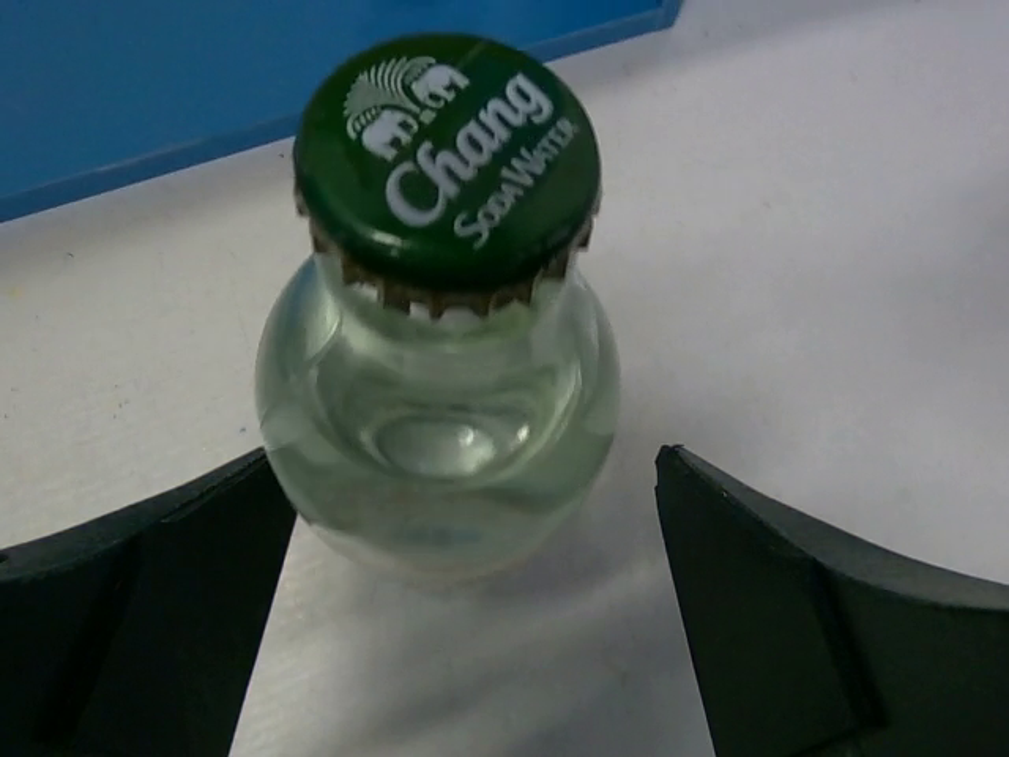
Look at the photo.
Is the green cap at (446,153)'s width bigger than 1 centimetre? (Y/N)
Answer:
Y.
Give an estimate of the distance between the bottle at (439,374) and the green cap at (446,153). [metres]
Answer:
~0.030 metres.
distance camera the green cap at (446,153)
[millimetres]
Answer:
~51 millimetres.
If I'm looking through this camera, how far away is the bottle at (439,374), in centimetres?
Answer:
~7.5 centimetres.
